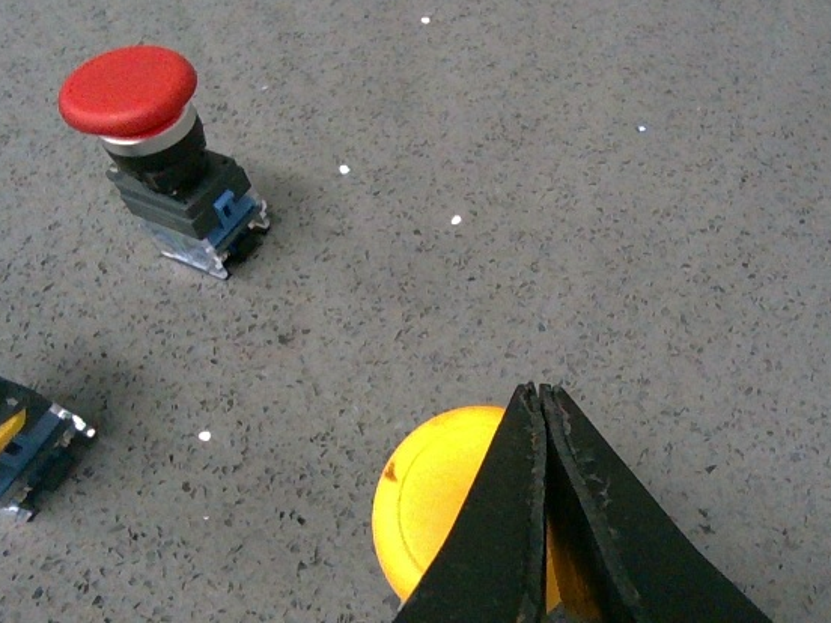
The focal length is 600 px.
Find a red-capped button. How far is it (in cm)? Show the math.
Pixel: (128, 92)
Opposite edges: (60, 91), (193, 91)
Apparent size = 193 - 60 = 133 px
Real size: about 3.6 cm
Depth = focal length * real size / apparent size = 600 * 3.6 / 133 = 16.2 cm
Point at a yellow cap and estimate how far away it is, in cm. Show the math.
Pixel: (426, 480)
Opposite edges: (384, 571), (459, 408)
Apparent size = sqrt((459 - 384)^2 + (571 - 408)^2) = 179 px
Real size: about 3.0 cm
Depth = focal length * real size / apparent size = 600 * 3.0 / 179 = 10.1 cm
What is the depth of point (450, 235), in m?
0.230
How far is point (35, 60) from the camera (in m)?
0.299
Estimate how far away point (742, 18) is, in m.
0.309
